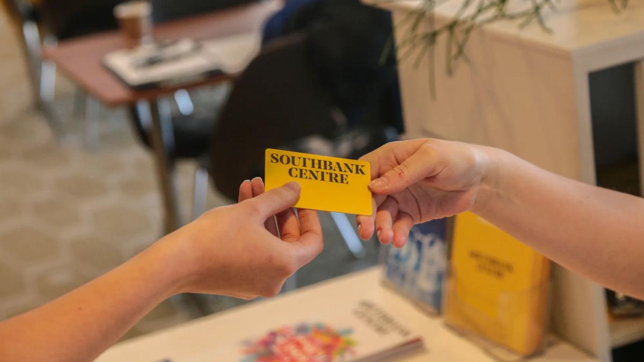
<question>How far away from the viewer does the yellow card at column 322, row 180 sit?
(A) 0.460 m
(B) 0.994 m
(C) 4.634 m
(D) 2.146 m</question>
<answer>(B) 0.994 m</answer>
<question>Roughly how long would you say the yellow card at column 322, row 180 is?
(A) 0.026 m
(B) 0.049 m
(C) 0.092 m</question>
<answer>(C) 0.092 m</answer>
